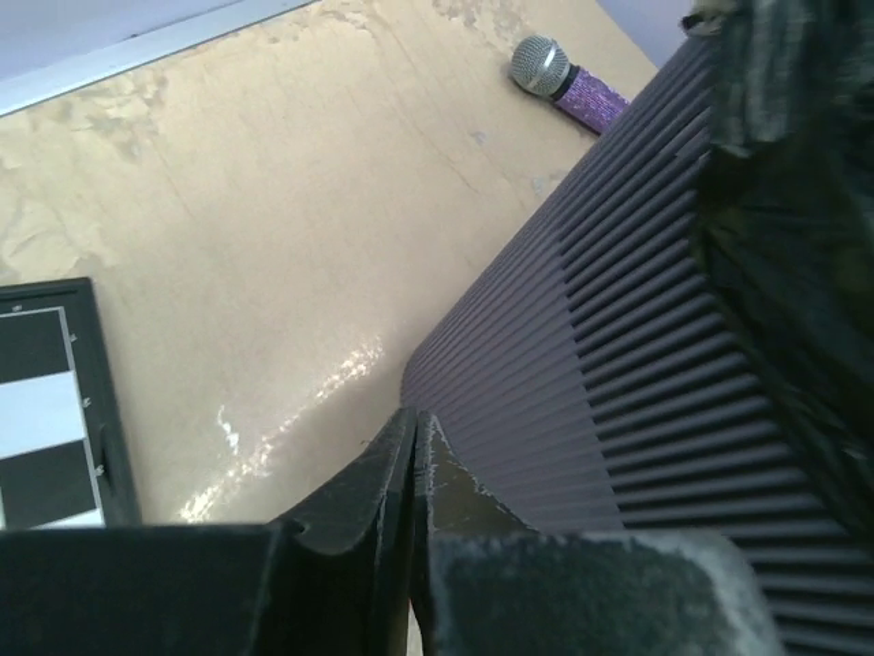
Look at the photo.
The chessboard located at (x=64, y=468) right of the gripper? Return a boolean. False
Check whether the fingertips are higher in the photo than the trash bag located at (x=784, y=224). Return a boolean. False.
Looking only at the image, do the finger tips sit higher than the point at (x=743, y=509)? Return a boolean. True.
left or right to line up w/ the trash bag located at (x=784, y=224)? Right, judging by the image.
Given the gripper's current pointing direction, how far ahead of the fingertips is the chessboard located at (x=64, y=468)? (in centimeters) That'd be 4.0 cm.
